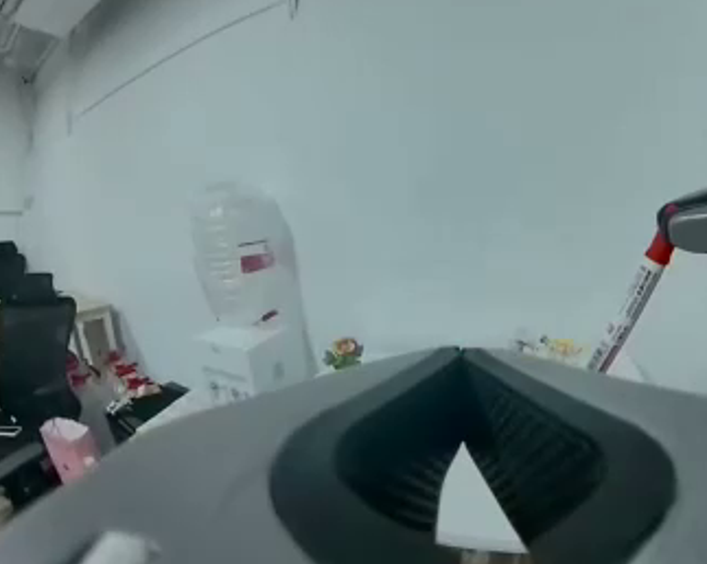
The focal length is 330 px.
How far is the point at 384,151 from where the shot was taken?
3.293ft

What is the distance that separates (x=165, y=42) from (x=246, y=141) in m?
0.98

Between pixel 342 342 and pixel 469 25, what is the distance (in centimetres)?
101.1

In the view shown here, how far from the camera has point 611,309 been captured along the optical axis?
0.77 metres

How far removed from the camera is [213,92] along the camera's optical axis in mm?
1361

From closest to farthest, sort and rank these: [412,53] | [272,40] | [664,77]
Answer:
[664,77] < [412,53] < [272,40]

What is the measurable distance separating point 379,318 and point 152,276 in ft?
4.67

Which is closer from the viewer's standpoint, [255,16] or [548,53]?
[548,53]

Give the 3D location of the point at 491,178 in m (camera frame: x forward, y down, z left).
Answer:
(0.851, -0.289, -0.388)

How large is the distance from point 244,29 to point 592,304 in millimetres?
1726

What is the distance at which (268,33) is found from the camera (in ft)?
3.75

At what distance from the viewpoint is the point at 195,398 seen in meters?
1.40

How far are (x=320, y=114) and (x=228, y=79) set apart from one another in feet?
1.86

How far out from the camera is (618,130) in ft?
2.06

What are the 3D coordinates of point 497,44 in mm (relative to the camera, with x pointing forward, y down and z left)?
(725, -686, -395)

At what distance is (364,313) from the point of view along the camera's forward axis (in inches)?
46.77

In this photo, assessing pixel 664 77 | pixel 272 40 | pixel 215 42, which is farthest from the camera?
pixel 215 42

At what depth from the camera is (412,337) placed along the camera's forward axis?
43.86 inches

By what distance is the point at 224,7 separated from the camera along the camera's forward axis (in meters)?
1.25

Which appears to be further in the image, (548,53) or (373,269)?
(373,269)

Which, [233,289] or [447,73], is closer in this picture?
[447,73]

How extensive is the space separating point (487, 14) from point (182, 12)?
166.7 cm

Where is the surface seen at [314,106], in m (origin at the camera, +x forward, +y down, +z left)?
(1.100, -0.617, 0.170)
